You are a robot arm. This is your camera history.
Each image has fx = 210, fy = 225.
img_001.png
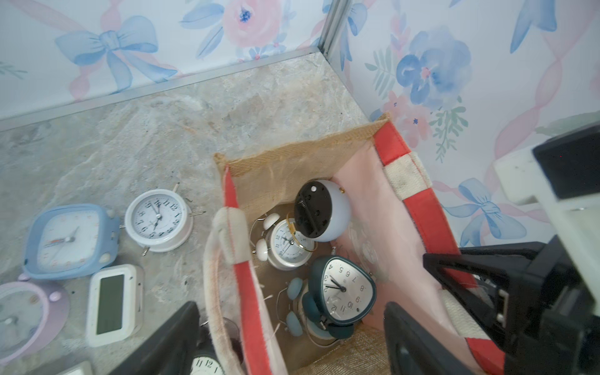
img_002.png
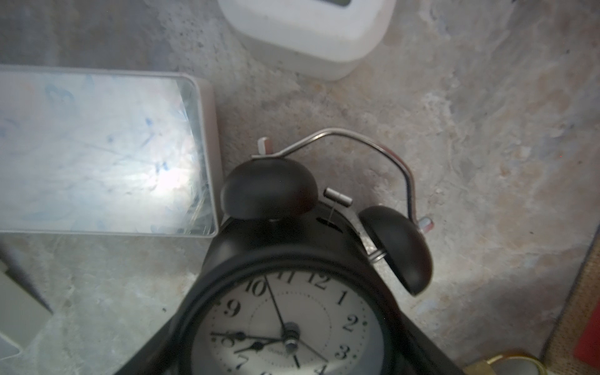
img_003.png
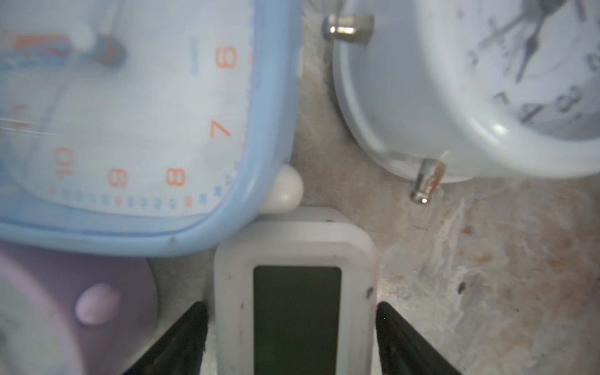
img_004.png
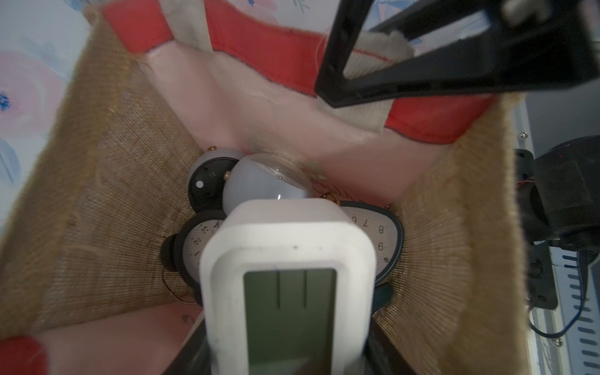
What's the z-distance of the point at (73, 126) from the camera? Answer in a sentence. Judging by eye, the point at (73, 126) is 127 millimeters from the camera.
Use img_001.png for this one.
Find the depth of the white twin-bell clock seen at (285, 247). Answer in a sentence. Looking through the camera, the white twin-bell clock seen at (285, 247) is about 350 millimeters away.
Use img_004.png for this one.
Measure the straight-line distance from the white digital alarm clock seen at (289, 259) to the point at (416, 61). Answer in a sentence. The direct distance between the white digital alarm clock seen at (289, 259) and the point at (416, 61) works out to 81 millimeters.
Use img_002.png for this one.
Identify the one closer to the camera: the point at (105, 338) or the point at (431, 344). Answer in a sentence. Out of the point at (105, 338) and the point at (431, 344), closest to the camera is the point at (431, 344).
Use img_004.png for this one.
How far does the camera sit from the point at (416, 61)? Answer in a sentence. The distance from the camera to the point at (416, 61) is 78 millimeters.
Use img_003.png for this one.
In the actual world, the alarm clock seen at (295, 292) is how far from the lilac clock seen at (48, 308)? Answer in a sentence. The lilac clock seen at (48, 308) lies at a distance from the alarm clock seen at (295, 292) of about 69 millimeters.
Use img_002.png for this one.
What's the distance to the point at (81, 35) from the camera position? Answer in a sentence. The estimated depth of the point at (81, 35) from the camera is 88 millimeters.
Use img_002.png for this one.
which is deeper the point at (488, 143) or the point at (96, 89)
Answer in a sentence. Seen from the camera, of the point at (488, 143) and the point at (96, 89) the further one is the point at (488, 143).
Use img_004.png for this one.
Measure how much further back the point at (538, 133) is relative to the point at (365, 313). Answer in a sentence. The distance from the camera to the point at (538, 133) minus the distance to the point at (365, 313) comes out to 252 millimeters.
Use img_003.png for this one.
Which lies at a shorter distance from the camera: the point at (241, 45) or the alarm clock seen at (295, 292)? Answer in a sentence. When the point at (241, 45) and the alarm clock seen at (295, 292) are compared by distance to the camera, the closer is the point at (241, 45).
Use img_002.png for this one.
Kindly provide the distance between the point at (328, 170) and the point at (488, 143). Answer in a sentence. Between the point at (328, 170) and the point at (488, 143), the distance is 79 millimeters.
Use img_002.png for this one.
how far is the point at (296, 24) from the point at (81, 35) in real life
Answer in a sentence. The real-world distance between the point at (81, 35) and the point at (296, 24) is approximately 94 millimeters.
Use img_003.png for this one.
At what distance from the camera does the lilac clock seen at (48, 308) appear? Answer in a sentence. Judging by eye, the lilac clock seen at (48, 308) is 58 millimeters from the camera.
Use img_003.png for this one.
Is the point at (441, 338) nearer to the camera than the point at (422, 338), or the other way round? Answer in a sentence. For the point at (422, 338) versus the point at (441, 338), closer to the camera is the point at (422, 338).
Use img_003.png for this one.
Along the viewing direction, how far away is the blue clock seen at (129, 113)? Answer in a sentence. The z-distance from the camera to the blue clock seen at (129, 113) is 53 millimeters.
